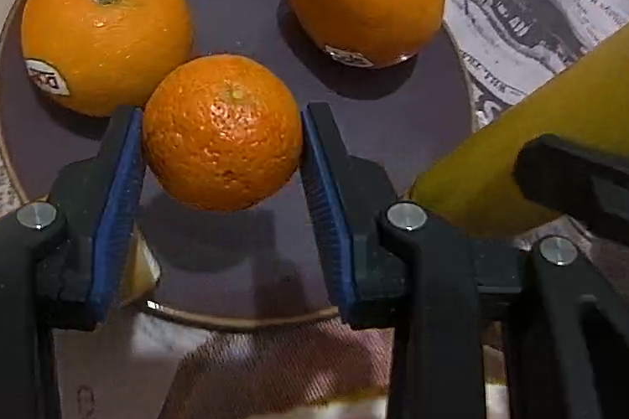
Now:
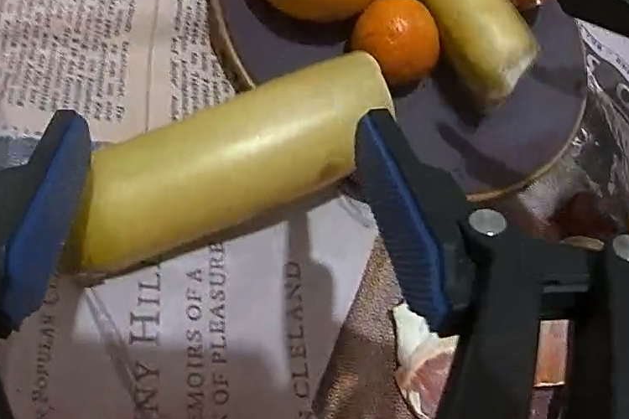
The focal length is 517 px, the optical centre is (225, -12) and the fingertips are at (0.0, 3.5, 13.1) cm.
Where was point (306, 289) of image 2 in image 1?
[102, 413]
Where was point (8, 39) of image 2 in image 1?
out of view
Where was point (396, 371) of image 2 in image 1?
out of view
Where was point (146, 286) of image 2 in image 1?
out of view
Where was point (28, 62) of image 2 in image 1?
out of view
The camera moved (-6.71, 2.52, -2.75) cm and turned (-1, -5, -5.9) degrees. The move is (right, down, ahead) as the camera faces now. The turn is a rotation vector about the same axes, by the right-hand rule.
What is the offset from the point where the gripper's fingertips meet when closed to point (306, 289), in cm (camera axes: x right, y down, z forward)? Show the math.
In image 1: (102, 413)
Lens distortion: too large to triangulate
Estimated depth ≈ 14.6 cm
Right of the camera ≈ 2.6 cm
Down from the camera ≈ 9.8 cm
Offset = (right, down, depth) − fingertips = (2.6, 9.8, 14.6) − (0.0, 3.5, 13.1) = (2.6, 6.3, 1.5) cm
Is that point where the fingertips would close? no
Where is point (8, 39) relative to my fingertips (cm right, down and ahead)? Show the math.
In image 1: out of view, so can't triangulate
Estimated depth ≈ 18.2 cm
Right of the camera ≈ -8.2 cm
Down from the camera ≈ 1.9 cm
Offset = (right, down, depth) − fingertips = (-8.2, 1.9, 18.2) − (0.0, 3.5, 13.1) = (-8.2, -1.6, 5.1) cm
Is that point where the fingertips would close? no
